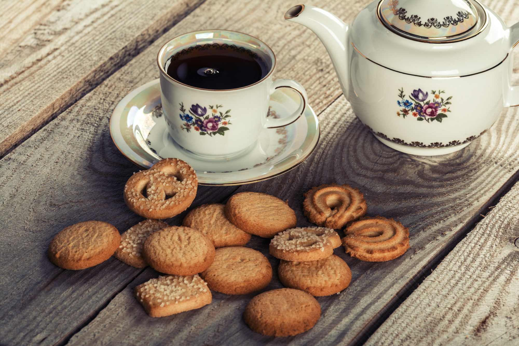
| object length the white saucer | 153 mm |
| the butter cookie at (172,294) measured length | 46 mm |
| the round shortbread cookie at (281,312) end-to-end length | 46 mm |
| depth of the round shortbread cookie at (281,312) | 466 mm |
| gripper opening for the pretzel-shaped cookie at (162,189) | 50 mm |
